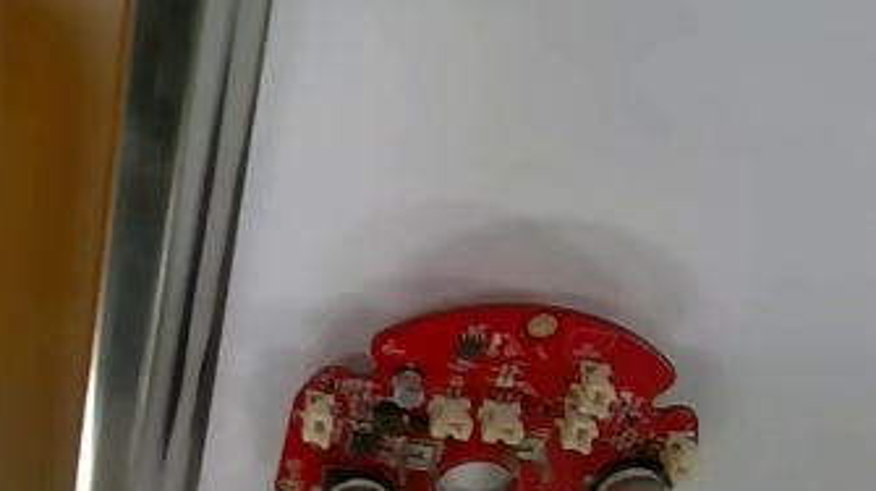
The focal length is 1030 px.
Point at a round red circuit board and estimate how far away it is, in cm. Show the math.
Pixel: (532, 406)
Edge pixels: (286, 443), (694, 443)
Span in the image = 694 - 286 = 408 px
Physical span ≈ 8.9 cm
Distance = focal length × physical span / span in the image = 1030 × 8.9 / 408 = 22.5 cm
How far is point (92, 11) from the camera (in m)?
0.193
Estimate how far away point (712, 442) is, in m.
0.241
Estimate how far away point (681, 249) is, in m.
0.217
